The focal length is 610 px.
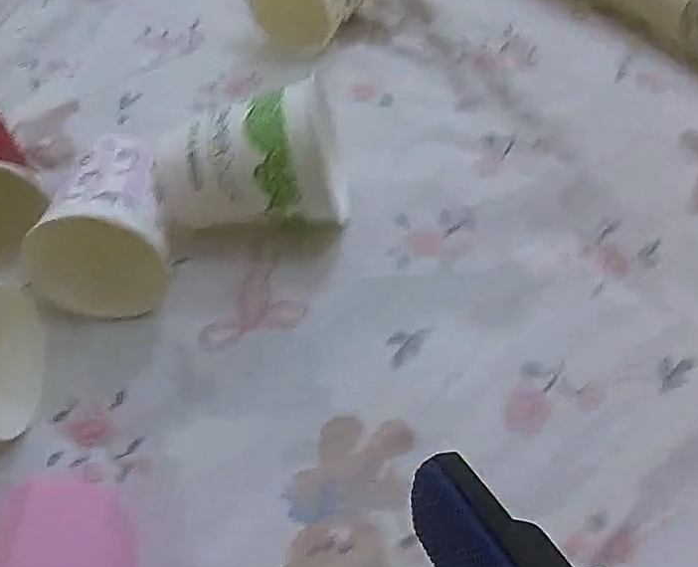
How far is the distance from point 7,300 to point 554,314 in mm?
252

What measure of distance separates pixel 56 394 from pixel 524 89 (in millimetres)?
314

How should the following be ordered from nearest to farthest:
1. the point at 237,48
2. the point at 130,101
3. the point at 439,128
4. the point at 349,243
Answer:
the point at 349,243, the point at 439,128, the point at 130,101, the point at 237,48

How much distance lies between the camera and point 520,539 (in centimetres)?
9.0

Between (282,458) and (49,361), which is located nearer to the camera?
(282,458)

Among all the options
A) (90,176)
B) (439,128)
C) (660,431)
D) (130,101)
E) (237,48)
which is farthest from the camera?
(237,48)

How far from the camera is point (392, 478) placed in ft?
0.777

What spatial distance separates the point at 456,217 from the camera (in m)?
0.313

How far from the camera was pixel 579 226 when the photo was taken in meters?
0.301

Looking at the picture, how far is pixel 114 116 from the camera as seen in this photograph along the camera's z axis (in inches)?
14.86

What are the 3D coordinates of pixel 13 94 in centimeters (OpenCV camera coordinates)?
(-24.7, -14.8, 40.0)

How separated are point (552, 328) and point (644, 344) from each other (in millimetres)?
47

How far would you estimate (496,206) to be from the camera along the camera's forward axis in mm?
315

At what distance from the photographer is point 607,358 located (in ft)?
0.852

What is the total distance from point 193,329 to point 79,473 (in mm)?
87

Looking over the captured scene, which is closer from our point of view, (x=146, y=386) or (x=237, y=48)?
(x=146, y=386)

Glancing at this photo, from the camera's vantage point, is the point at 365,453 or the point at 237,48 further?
the point at 237,48

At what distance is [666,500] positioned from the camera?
0.215 meters

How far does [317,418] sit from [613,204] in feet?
0.623

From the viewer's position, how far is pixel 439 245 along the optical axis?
0.994 ft

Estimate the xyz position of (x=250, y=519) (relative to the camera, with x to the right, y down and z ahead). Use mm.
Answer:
(-36, 94, 230)

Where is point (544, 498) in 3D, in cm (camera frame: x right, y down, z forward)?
(8.2, 8.2, 22.5)

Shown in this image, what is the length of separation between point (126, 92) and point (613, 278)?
0.329 metres
